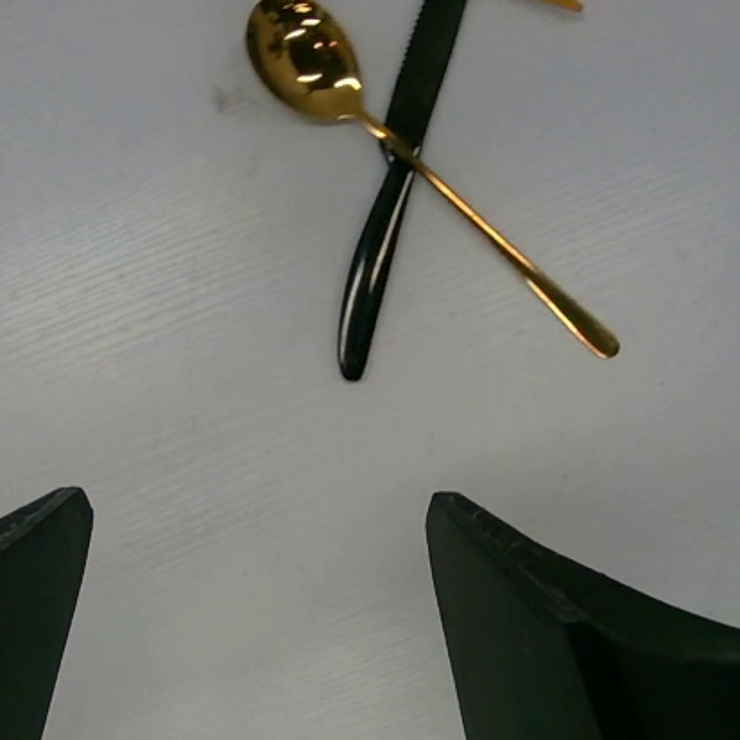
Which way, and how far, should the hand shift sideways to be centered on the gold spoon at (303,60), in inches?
0.5in to the right
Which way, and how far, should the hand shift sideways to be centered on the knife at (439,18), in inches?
2.8in to the right
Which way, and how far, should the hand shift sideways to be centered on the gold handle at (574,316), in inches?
5.2in to the right
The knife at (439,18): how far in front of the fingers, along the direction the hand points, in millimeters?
Around 239mm
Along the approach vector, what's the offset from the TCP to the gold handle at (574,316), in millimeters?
Around 149mm
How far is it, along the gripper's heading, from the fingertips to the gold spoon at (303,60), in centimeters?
Around 21.1cm
